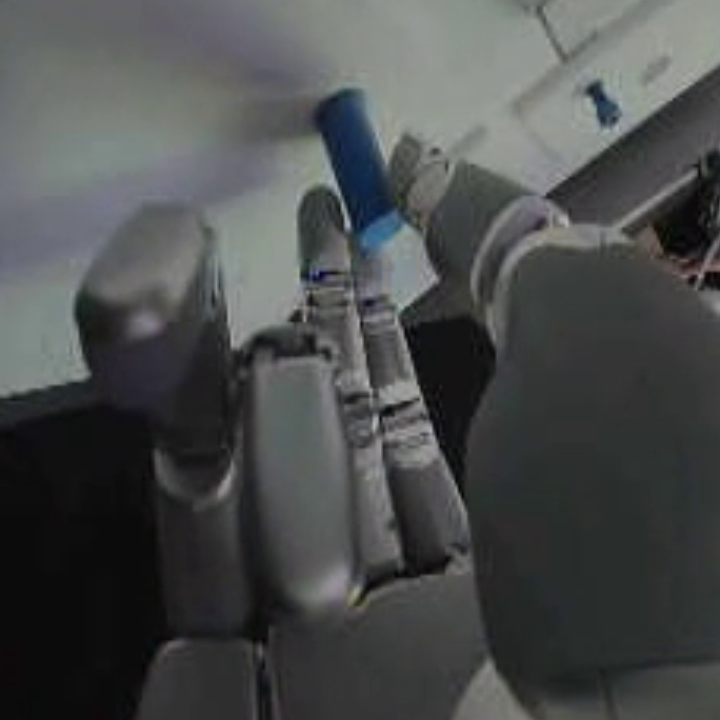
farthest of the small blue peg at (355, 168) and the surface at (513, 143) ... the surface at (513, 143)
